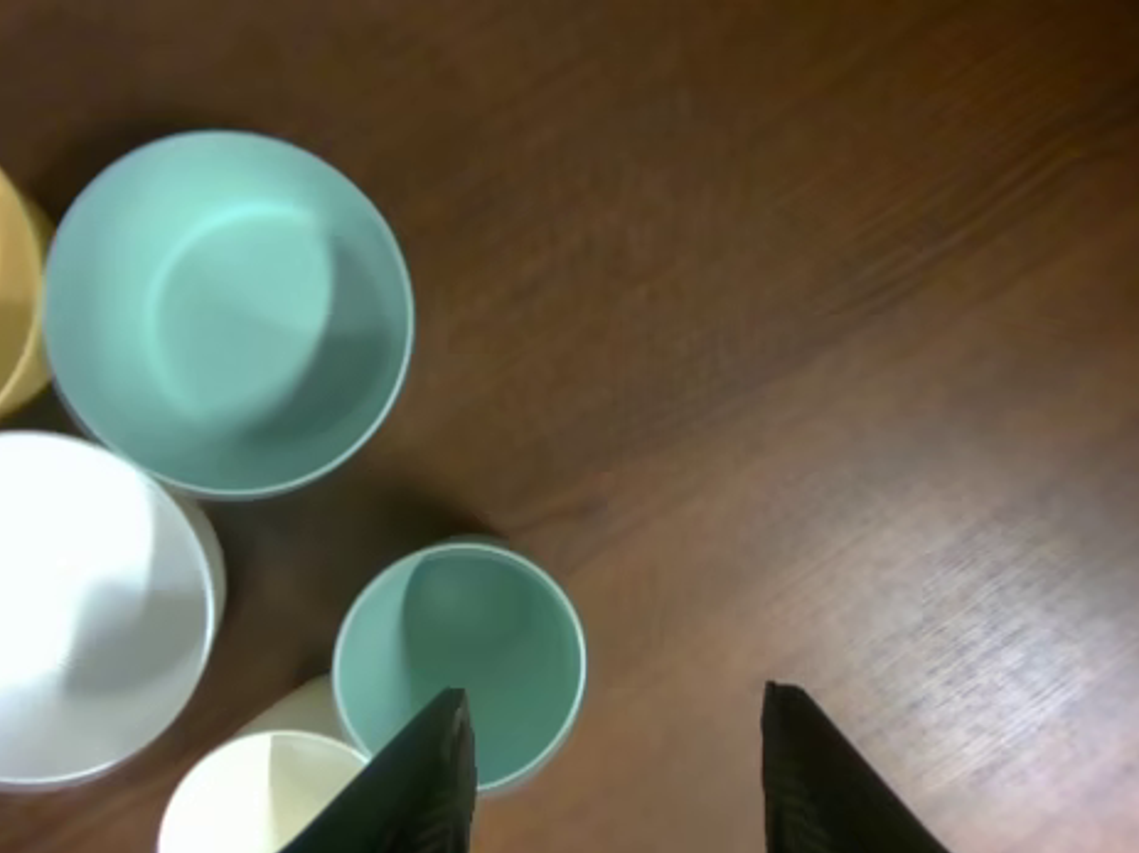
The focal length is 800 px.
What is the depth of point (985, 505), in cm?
33.7
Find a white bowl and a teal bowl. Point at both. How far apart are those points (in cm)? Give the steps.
White bowl: pixel (30, 573), depth: about 30.0 cm
Teal bowl: pixel (227, 281), depth: about 30.2 cm
Gap in the image plane: about 13.4 cm
Depth gap = 30.2 - 30.0 = 0.2 cm
Distance = sqrt(gap in the image plane^2 + depth gap^2) = sqrt(13.4^2 + 0.2^2) = 13.4 cm
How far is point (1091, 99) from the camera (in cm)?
33.1
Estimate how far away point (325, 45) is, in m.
0.30
